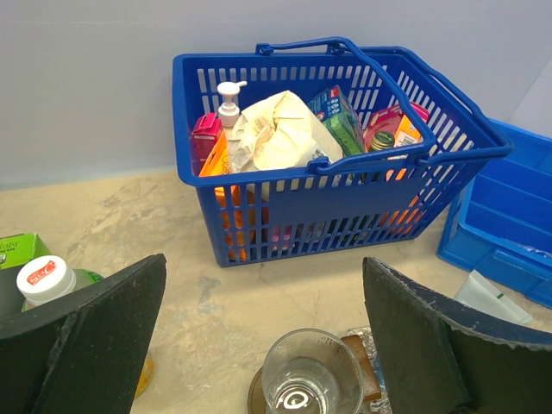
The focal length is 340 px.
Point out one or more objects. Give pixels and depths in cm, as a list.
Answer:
- empty cup (311, 376): 31.0 cm
- pale tube (488, 295): 25.7 cm
- white cap (47, 280): 21.5 cm

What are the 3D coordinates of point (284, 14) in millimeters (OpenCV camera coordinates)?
(4, -301, 513)

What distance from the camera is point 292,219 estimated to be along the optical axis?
0.418 m

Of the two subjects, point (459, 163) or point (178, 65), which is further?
point (178, 65)

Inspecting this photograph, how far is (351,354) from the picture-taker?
0.946ft

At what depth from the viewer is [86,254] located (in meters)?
0.478

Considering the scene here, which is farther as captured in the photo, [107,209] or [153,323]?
[107,209]

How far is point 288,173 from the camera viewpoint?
1.100 feet

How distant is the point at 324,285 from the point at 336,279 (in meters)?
0.022

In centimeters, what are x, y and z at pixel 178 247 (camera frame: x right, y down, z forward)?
(-15.4, 5.7, 50.1)

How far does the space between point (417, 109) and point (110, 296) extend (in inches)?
19.97

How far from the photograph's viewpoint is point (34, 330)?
0.229 ft

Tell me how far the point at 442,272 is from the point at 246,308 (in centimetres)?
30.4

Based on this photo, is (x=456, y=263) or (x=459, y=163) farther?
(x=456, y=263)

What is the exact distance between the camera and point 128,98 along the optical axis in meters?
0.534

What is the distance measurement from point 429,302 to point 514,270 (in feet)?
1.582

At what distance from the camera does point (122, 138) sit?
57.9cm

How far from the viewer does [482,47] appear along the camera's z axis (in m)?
0.662
